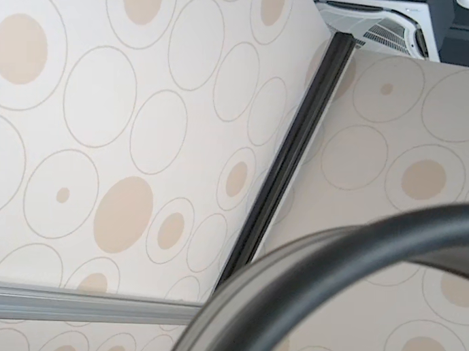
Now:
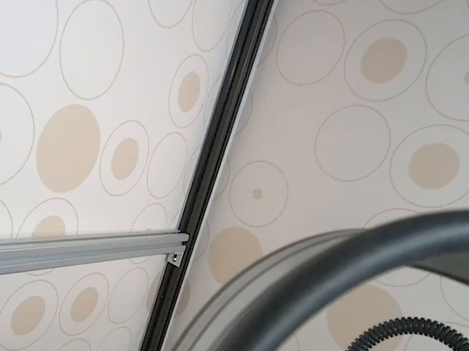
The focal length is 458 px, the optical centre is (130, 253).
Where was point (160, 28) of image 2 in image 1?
[220, 121]
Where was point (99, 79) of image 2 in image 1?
[160, 158]
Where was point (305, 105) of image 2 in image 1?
[344, 207]
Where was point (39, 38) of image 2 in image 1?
[116, 117]
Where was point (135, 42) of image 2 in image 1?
[197, 130]
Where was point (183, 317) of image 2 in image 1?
out of view
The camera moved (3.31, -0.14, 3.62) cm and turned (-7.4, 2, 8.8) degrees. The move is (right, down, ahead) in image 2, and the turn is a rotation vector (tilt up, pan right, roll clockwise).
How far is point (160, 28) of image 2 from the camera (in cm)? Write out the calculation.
In image 1: (220, 121)
Lens distortion: small, but non-square pixels can throw off triangulation
Depth ≈ 61.5 cm
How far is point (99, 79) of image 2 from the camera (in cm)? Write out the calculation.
In image 1: (160, 158)
Lens distortion: small, but non-square pixels can throw off triangulation
Depth ≈ 56.5 cm
